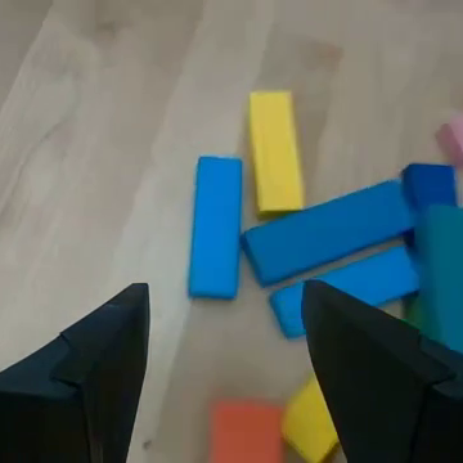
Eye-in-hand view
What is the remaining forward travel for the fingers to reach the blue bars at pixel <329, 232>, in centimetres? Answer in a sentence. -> Along the tool axis, the blue bars at pixel <329, 232> sits beyond the tool tip by 11.0 centimetres.
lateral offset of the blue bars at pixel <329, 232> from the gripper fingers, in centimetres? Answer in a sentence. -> Compared with the fingertips, the blue bars at pixel <329, 232> sits off to the side by 6.5 centimetres to the right.
